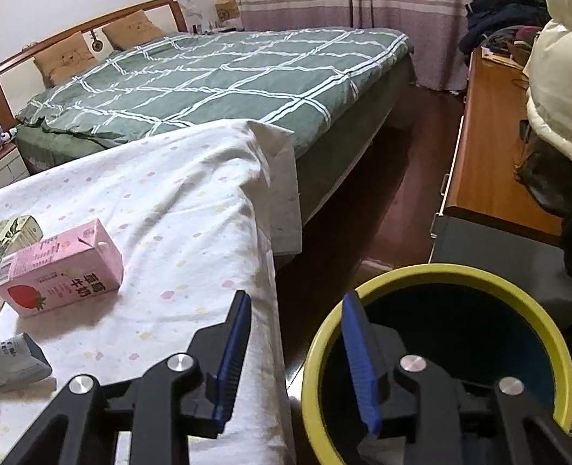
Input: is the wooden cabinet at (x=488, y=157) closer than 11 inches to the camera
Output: no
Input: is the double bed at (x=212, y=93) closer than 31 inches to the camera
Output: no
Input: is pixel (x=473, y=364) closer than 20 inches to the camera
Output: yes
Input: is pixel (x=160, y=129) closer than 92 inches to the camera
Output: yes
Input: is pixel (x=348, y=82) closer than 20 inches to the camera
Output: no
